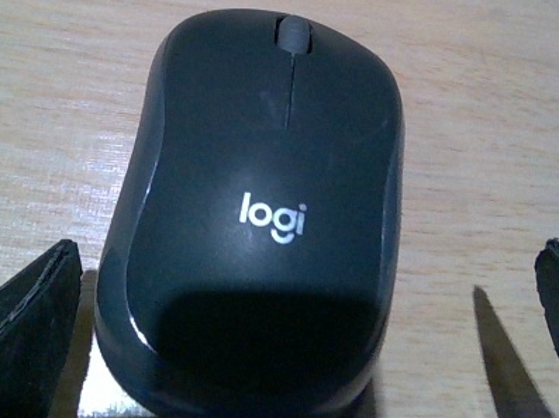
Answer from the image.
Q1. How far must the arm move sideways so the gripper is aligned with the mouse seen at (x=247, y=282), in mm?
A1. 10 to the left

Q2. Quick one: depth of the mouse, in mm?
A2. 91

